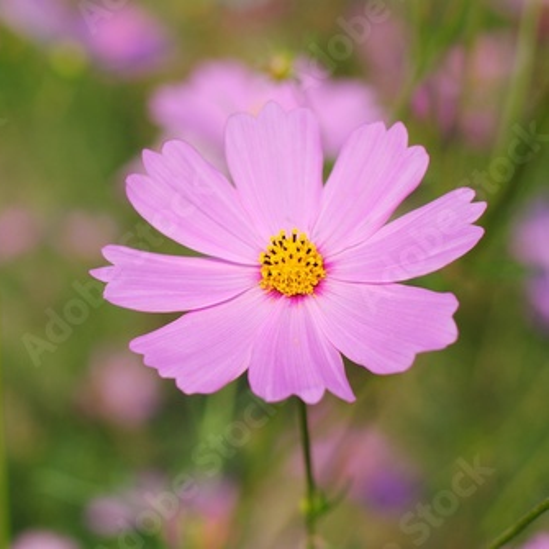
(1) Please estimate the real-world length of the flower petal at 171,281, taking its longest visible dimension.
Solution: 0.030 m or so.
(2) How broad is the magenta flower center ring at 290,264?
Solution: 0.012 m
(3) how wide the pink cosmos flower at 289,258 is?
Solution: Around 0.072 m, I'd say.
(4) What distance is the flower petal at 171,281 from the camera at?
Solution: It's about 0.264 m away.
